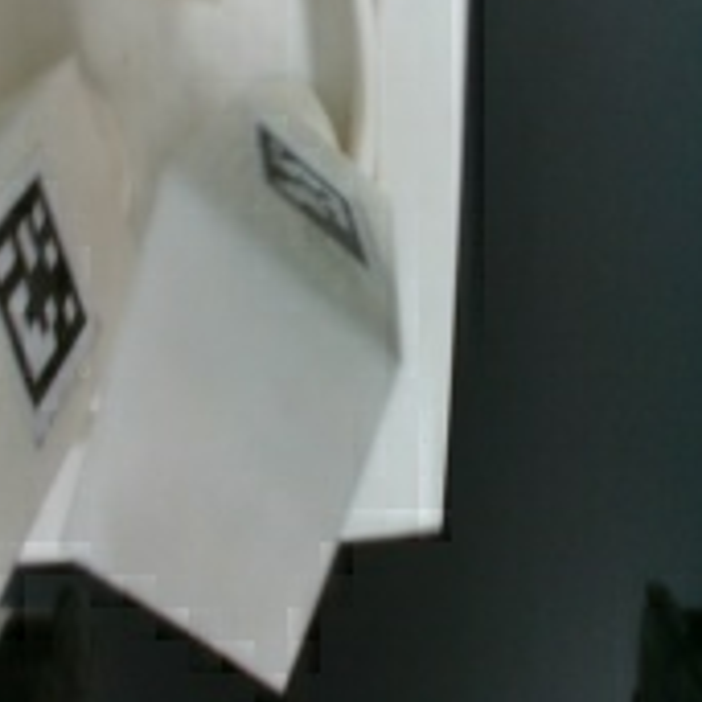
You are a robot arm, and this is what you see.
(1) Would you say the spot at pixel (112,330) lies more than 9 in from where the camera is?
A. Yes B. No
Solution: B.
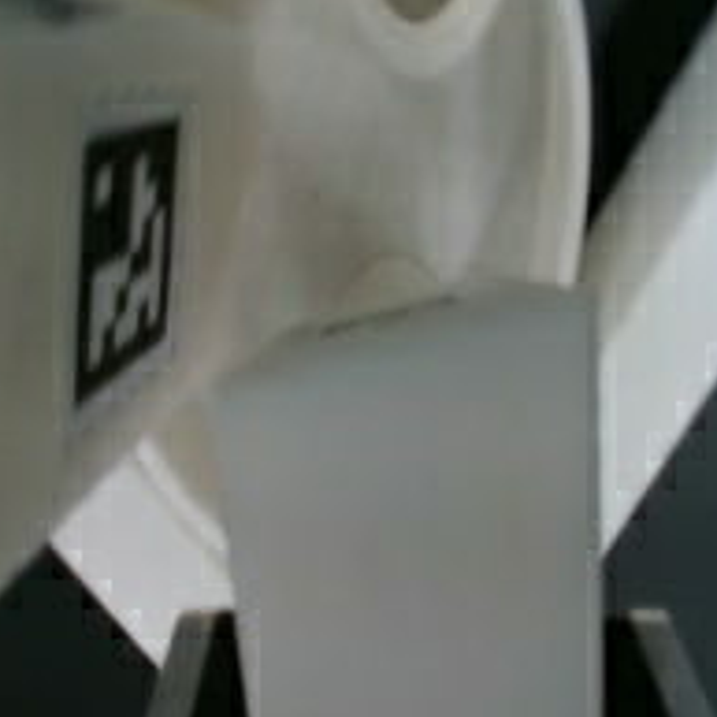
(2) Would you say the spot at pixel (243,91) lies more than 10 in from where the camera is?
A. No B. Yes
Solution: A.
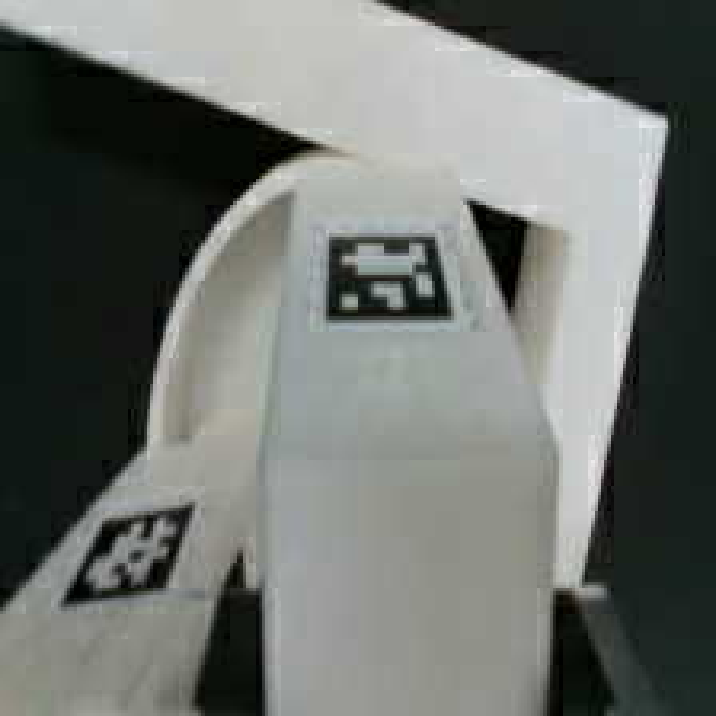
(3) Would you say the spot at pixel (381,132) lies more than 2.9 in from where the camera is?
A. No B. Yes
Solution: B.
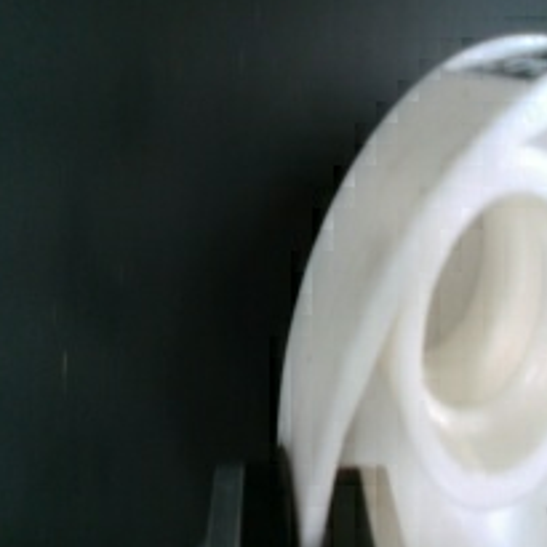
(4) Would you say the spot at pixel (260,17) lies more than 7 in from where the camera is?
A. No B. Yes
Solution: A.
